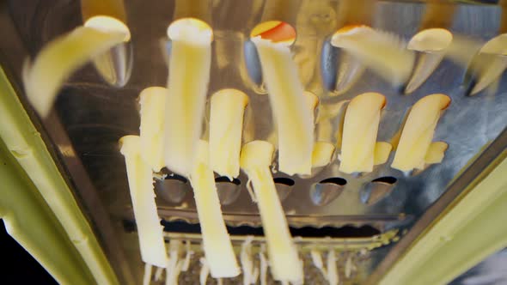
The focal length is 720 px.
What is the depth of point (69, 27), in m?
0.101
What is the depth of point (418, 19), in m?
0.101
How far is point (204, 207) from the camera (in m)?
0.126
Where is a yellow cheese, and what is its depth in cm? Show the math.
Position in the image: (186, 91)
Endpoints: (180, 173), (193, 19)
Size in the image = √((193 - 180)² + (173 - 19)²) = 155 px
True size ≈ 2.3 cm
Depth = focal length × true size / size in the image = 720 × 2.3 / 155 = 10.7 cm
